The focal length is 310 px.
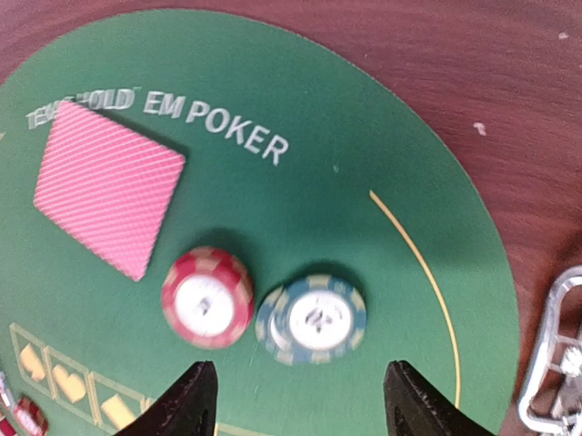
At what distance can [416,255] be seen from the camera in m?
0.12

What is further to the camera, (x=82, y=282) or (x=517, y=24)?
(x=82, y=282)

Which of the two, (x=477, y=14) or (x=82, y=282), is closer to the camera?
(x=477, y=14)

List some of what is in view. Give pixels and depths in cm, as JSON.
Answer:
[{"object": "red chip", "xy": [207, 297], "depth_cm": 12.1}, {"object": "face-down card", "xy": [106, 198], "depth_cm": 13.2}, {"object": "blue poker chip", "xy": [312, 319], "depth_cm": 12.5}]

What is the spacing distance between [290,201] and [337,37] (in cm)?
7.5

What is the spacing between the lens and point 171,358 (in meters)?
0.14

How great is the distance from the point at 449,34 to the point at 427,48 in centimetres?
1.5

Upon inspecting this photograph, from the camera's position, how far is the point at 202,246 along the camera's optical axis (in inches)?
5.22

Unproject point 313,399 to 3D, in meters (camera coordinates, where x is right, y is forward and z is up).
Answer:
(0.009, 0.138, -0.093)

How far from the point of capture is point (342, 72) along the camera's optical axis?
11.8cm

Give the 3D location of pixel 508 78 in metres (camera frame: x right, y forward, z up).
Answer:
(0.101, 0.113, 0.065)

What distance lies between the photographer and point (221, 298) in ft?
0.40

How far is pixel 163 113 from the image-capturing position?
12.7 cm

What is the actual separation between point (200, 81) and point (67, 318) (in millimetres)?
161

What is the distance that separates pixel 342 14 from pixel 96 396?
269 mm

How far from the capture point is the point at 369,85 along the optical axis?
0.12 metres

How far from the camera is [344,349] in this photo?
0.413ft
